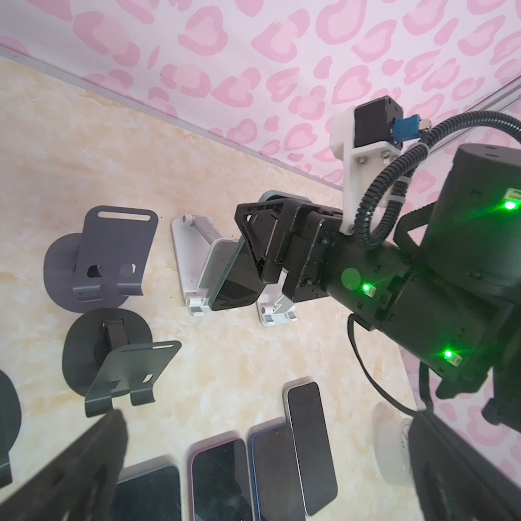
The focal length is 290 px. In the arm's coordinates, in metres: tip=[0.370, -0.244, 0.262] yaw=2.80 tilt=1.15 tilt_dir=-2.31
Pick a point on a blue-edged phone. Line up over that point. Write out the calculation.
Blue-edged phone: pixel (279, 498)
Going straight down, the gripper lands at: (81, 436)
Error right in the picture ≈ 0.232 m
Error up in the picture ≈ -0.060 m
Picture right, in the arm's axes = (cos(yaw), sin(yaw)) = (cos(2.80), sin(2.80)) = (-0.942, 0.335)
Picture up, in the arm's axes = (-sin(yaw), cos(yaw)) = (-0.335, -0.942)
Move = error right * picture right + error up * picture up = 0.232 * (-0.942, 0.335) + (-0.060) * (-0.335, -0.942) = (-0.198, 0.134) m
Goal = tip + move = (0.370, -0.244) + (-0.198, 0.134) = (0.172, -0.110) m
Distance to move = sqrt((-0.198)^2 + 0.134^2) = 0.239 m
Lined up before the move (within 0.02 m)? 0.239 >= 0.02, so no
